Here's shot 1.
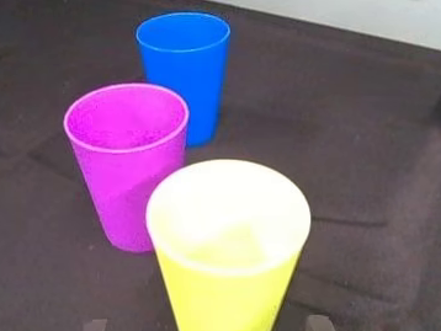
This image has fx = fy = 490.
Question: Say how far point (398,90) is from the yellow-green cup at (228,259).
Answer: 27.0 cm

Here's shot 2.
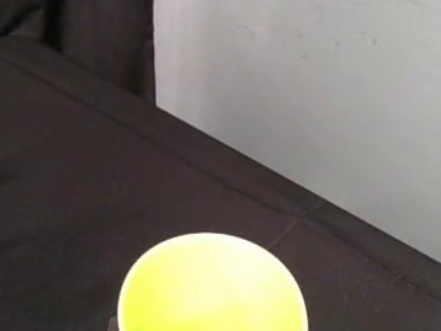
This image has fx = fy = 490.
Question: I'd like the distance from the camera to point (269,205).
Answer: 43.5 cm

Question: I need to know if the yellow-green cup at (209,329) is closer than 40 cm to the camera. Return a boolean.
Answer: true

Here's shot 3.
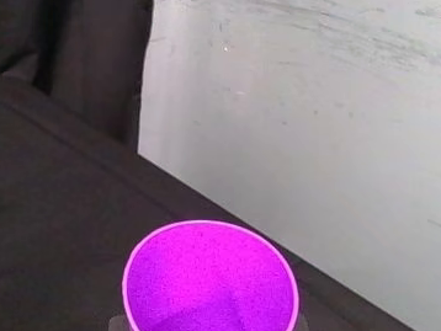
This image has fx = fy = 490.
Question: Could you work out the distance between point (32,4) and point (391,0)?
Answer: 50.7 cm

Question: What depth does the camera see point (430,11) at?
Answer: 57.8 cm

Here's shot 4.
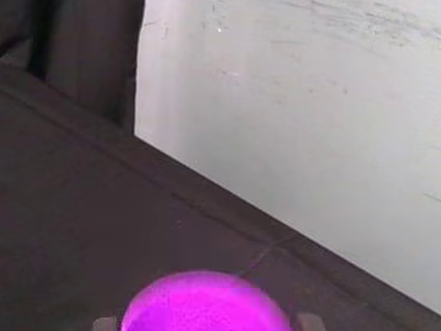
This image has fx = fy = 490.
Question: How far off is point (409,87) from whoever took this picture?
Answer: 61.9 cm

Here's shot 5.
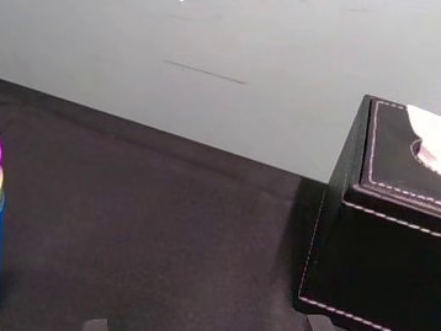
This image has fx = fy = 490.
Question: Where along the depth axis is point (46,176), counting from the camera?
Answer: 34.8 cm

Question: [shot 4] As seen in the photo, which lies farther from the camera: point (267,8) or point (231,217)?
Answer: point (267,8)

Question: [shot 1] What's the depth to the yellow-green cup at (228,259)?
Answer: 23.2 cm

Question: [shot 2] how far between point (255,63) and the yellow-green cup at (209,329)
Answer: 66.4 cm

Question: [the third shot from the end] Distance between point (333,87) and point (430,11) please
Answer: 15.5 cm

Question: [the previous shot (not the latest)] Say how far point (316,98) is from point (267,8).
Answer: 15.4 cm

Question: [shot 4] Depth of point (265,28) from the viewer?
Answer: 74.2 cm

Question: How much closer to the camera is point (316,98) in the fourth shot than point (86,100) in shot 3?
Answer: 12.2 cm

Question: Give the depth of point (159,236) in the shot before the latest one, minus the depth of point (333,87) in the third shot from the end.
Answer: -26.0 cm

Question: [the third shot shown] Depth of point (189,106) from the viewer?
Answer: 90.5 cm

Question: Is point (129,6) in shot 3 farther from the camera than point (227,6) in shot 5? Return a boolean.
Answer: true

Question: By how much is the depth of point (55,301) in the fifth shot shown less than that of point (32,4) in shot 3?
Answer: 46.1 cm

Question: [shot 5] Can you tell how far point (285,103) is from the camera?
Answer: 66.4 cm

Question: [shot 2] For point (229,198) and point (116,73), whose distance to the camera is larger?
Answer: point (116,73)

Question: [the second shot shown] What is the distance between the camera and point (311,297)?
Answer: 35.5 cm

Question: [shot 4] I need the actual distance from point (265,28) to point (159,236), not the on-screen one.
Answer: 43.0 cm

